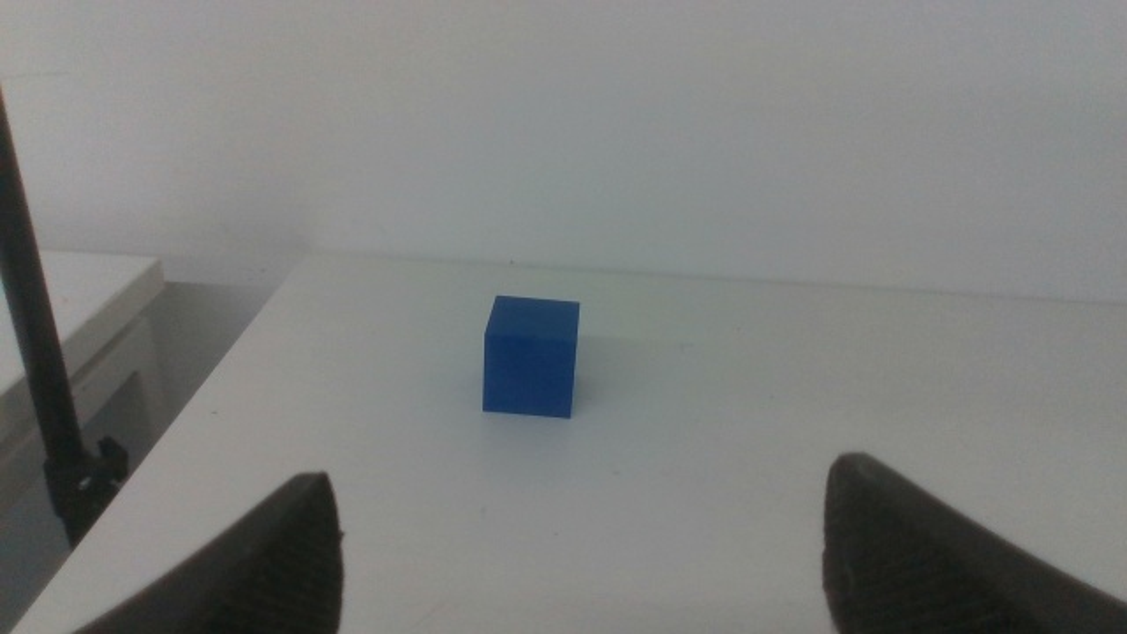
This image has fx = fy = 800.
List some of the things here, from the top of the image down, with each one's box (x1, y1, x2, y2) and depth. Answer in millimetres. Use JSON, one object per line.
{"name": "black metal pole", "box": [0, 92, 127, 546], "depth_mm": 454}
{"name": "blue cube", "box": [482, 296, 579, 417], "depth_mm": 437}

